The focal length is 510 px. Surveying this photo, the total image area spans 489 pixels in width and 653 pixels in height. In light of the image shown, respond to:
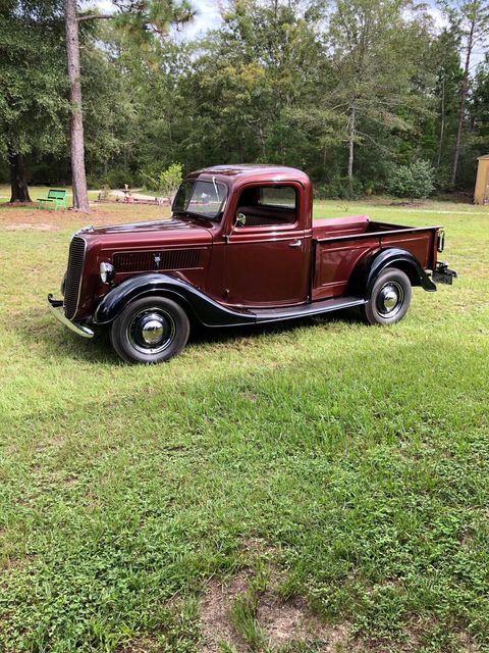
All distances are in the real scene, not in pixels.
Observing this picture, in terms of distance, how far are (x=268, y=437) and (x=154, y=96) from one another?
47.3 m

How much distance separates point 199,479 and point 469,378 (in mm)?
2345

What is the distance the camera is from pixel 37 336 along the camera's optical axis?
205 inches

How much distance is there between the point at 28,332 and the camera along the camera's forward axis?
210 inches

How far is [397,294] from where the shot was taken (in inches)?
228

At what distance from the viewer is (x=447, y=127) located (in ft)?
124

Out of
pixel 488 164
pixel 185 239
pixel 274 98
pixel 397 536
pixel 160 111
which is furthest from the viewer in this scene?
pixel 160 111

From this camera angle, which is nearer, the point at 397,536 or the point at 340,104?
the point at 397,536

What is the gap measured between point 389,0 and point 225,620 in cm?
3587

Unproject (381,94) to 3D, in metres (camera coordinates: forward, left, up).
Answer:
(30.73, -8.31, 14.05)

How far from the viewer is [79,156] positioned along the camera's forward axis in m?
17.0

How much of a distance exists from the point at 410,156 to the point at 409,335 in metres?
33.5

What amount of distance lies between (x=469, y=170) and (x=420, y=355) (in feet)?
117

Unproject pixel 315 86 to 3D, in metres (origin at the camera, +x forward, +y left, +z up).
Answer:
(35.16, -4.91, 16.64)

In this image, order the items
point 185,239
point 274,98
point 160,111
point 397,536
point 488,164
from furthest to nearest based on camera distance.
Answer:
point 160,111 > point 274,98 > point 488,164 > point 185,239 > point 397,536

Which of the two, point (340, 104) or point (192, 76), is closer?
point (340, 104)

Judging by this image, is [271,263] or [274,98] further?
[274,98]

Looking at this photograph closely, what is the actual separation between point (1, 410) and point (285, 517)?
2.25 meters

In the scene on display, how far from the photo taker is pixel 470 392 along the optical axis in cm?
371

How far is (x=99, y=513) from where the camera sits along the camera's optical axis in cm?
251

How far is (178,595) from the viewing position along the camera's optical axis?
207cm

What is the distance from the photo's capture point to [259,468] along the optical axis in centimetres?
288

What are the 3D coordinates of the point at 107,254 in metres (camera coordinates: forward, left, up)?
(4.45, 1.20, 0.63)
